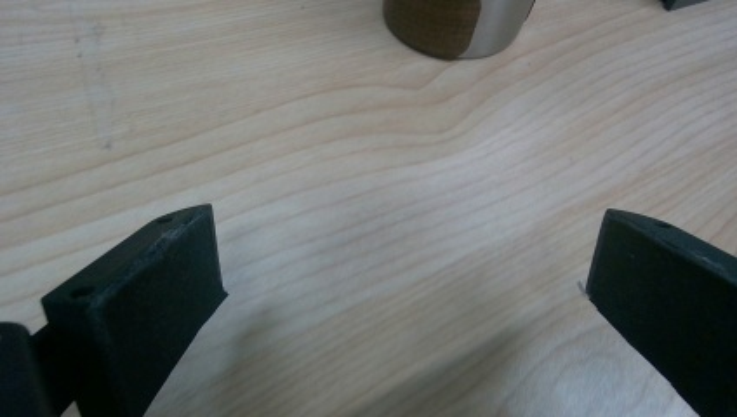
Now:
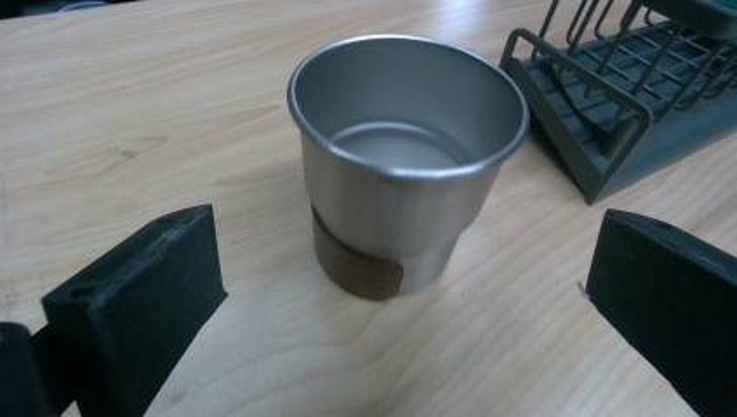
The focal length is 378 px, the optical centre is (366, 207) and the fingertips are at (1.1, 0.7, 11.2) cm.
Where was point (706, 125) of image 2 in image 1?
out of view
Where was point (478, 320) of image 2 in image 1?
[544, 84]
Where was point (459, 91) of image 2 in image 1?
out of view
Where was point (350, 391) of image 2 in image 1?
[418, 121]
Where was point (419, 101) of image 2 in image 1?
out of view
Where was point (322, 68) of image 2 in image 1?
out of view
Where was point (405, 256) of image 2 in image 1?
out of view
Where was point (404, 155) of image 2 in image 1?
out of view
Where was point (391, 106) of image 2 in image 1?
out of view
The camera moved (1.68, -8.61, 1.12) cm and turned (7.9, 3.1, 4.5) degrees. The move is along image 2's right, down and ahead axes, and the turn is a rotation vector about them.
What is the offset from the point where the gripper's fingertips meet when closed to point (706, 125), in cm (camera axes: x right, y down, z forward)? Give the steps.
Match in image 1: out of view, so can't triangulate
Depth by eye ≈ 23.7 cm
Right of the camera ≈ 21.6 cm
Down from the camera ≈ -5.2 cm
From the fingertips = (right, down, depth) − fingertips = (21.6, -5.2, 23.7) − (1.1, 0.7, 11.2) = (20.5, -5.9, 12.5) cm
Between the fingers? no
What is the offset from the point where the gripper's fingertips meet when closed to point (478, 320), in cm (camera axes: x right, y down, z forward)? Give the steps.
Match in image 1: (544, 84)
Lens distortion: small
With the camera's turn undone = (544, 84) rotated by (-7.9, -3.1, -4.5) degrees = (506, 130)
Disparity in y = 130 − 320 = -190 px
Pixels from centre = 130 − 207 = -77 px
Depth = (focal length × move down − pixels from centre × move ahead) / disparity = (378 × (-8.61) − (-77) × 1.12) / (-190) = (-3254.58 − (-86.24)) / (-190) = -3168.34 / (-190) = 16.7 cm
Right of the camera = (x − centre x) × depth / focal length = (478 − 366) × 16.7 / 378 = 4.9 cm
Down from the camera = (y − centre y) × depth / focal length = (320 − 207) × 16.7 / 378 = 5.0 cm
From the fingertips = (right, down, depth) − fingertips = (4.9, 5.0, 16.7) − (1.1, 0.7, 11.2) = (3.8, 4.3, 5.5) cm
Between the fingers? no
